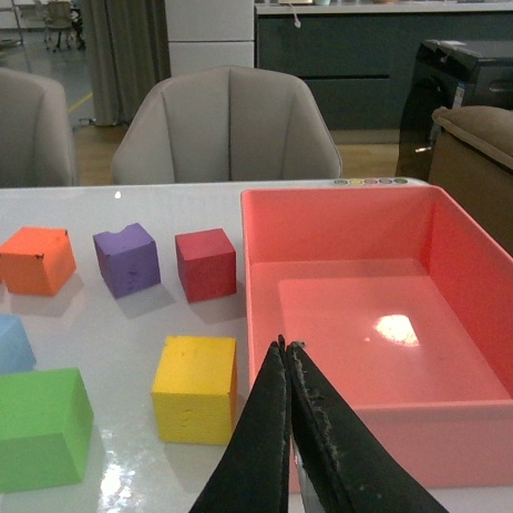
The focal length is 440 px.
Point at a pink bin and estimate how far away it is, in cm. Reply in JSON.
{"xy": [457, 358], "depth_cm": 43.3}
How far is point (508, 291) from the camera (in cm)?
39.7
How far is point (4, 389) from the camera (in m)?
0.33
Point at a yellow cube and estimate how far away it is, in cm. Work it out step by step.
Position in the image: (195, 377)
Opposite edges: (192, 442), (196, 337)
Size in the image = √((196 − 192)² + (442 − 337)²) = 105 px
True size ≈ 8.4 cm
Distance from the camera = focal length × true size ÷ size in the image = 440 × 8.4 ÷ 105 = 35.2 cm
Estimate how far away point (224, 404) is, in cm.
33.2
